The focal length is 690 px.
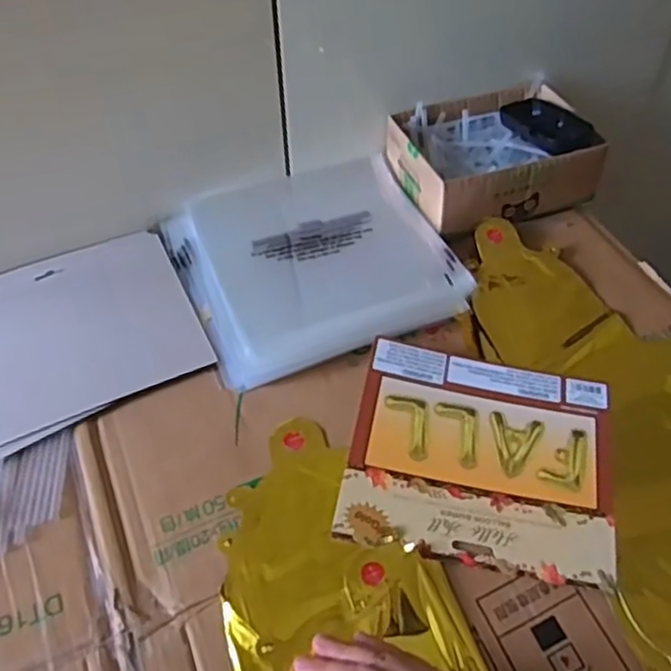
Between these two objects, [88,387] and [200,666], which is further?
[88,387]

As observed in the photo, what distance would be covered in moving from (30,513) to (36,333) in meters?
0.166

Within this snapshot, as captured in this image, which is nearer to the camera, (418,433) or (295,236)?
(418,433)

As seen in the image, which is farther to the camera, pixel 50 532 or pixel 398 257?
pixel 398 257

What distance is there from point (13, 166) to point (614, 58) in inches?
27.03

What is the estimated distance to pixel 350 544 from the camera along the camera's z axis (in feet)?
1.580

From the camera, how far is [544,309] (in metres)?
0.624

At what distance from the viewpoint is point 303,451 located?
52.8 cm

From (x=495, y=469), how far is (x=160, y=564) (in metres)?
0.243

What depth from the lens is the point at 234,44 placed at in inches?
26.81

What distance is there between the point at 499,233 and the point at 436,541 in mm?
301

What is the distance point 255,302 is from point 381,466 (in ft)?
0.603

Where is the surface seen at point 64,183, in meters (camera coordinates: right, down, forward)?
(-0.263, -0.149, 0.690)

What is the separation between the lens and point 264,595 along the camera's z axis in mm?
465

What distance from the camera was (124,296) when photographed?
2.064 ft

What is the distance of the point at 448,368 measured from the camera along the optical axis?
56.0 centimetres

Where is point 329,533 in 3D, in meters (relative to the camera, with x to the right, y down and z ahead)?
(-0.003, 0.135, 0.487)

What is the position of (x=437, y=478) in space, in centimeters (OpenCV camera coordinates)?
(7.6, 10.4, 51.1)

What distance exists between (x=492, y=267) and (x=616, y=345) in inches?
5.21

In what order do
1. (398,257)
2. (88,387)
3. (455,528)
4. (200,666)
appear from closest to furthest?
(200,666)
(455,528)
(88,387)
(398,257)

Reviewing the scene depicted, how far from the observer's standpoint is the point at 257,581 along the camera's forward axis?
0.471m

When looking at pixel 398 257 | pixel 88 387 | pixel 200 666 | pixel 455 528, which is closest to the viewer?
pixel 200 666

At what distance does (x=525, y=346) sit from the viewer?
0.614m
